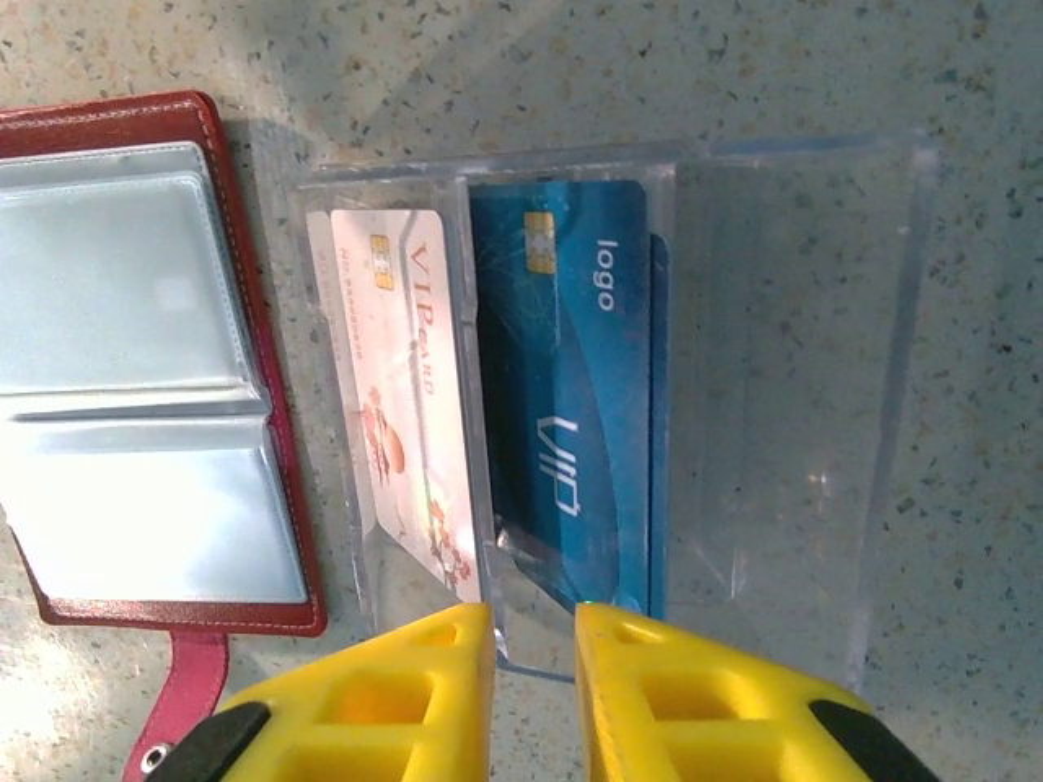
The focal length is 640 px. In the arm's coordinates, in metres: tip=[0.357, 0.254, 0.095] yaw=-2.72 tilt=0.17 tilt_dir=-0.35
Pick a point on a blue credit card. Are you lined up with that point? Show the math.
Blue credit card: pixel (571, 391)
Where the gripper would land: (555, 506)
Gap right in the picture ≈ 0.003 m
Gap up in the picture ≈ 0.025 m
Picture right, in the arm's axes = (cos(yaw), sin(yaw)) = (cos(-2.72), sin(-2.72)) = (-0.912, -0.409)
Picture up, in the arm's axes = (-sin(yaw), cos(yaw)) = (0.409, -0.912)
Move = gap right × picture right + gap up × picture up = 0.003 × (-0.912, -0.409) + 0.025 × (0.409, -0.912) = (0.007, -0.024) m
New position = tip + move = (0.357, 0.254) + (0.007, -0.024) = (0.364, 0.230) m
Length of the move = √(0.007² + (-0.024)²) = 0.025 m
Lined up (within 0.02 m)? 0.025 ≥ 0.02, so no
